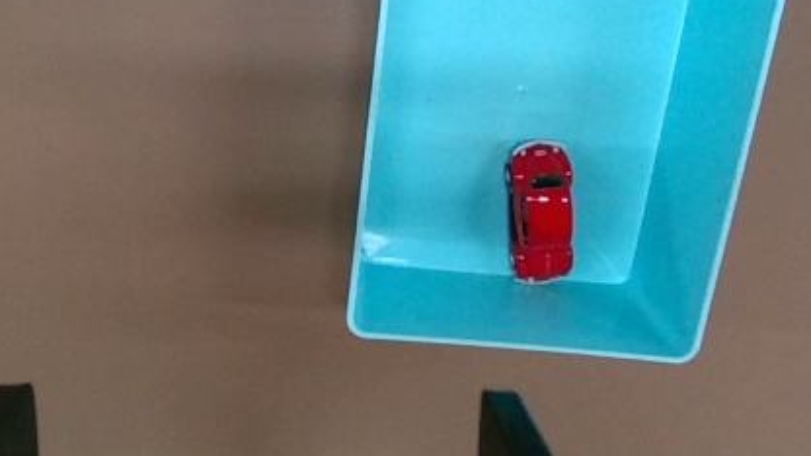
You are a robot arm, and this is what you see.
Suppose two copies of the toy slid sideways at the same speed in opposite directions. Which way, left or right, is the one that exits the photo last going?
left

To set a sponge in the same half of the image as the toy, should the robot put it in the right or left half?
right

